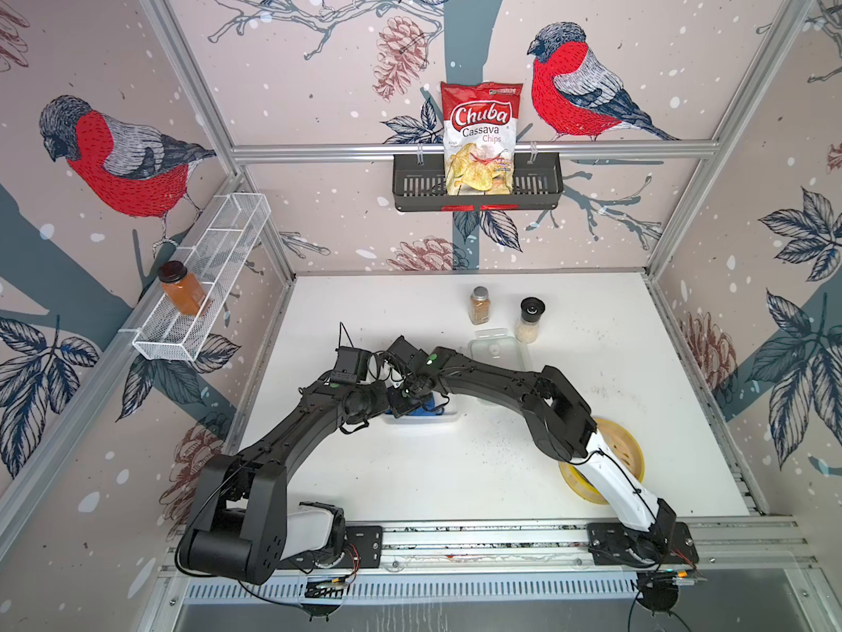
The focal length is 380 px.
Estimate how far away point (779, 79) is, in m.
0.80
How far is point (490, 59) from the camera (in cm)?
83.0
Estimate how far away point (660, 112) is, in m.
0.92
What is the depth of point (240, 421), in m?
0.98
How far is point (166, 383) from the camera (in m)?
0.76
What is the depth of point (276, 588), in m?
0.71
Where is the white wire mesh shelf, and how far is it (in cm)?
(215, 250), 85.3 cm
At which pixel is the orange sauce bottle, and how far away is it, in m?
(180, 288), 0.670 m
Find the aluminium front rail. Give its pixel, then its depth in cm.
(788, 539), 76.5 cm
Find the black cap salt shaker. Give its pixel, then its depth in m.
(532, 308), 0.988 m
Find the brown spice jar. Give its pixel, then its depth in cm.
(480, 301), 104.0 cm
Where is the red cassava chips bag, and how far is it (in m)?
(480, 120), 0.865 m
